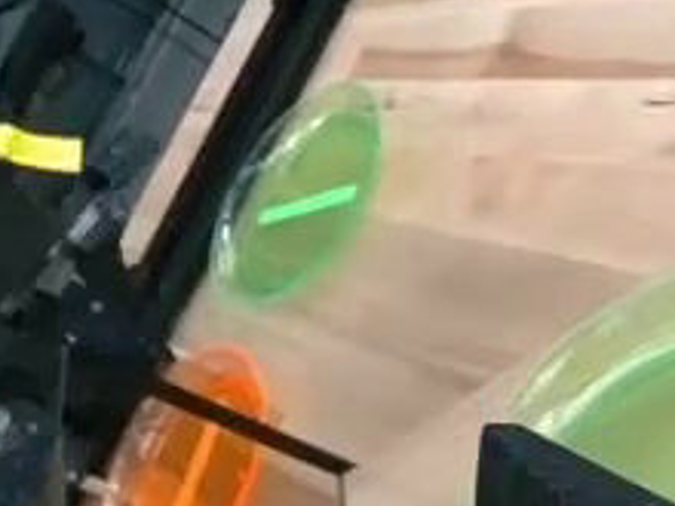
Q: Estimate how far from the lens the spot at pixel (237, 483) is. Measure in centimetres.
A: Looks like 55 cm.
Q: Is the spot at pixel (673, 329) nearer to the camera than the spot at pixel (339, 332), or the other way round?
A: The spot at pixel (673, 329), by the look of it.
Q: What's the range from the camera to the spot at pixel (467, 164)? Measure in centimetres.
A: 54 cm, roughly.
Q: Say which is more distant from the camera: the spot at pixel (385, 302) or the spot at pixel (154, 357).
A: It's the spot at pixel (154, 357).
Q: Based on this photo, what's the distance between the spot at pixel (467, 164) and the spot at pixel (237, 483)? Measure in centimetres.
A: Roughly 21 cm in a straight line.
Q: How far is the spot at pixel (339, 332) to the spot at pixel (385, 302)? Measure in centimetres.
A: I'd say 3 cm.
